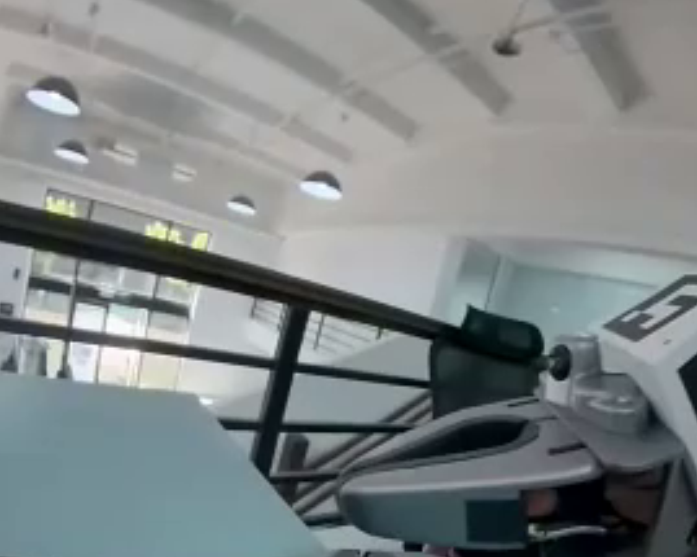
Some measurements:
the surface at (244, 24) depth estimate: 4.27 meters
the surface at (1, 255) depth estimate: 5.92 meters
the surface at (674, 224) depth estimate: 2.93 meters
the surface at (174, 182) depth estimate: 7.06 meters
the surface at (79, 50) depth estimate: 4.43 meters
the surface at (226, 97) depth estimate: 5.59 meters
range to the surface at (617, 29): 2.68 meters
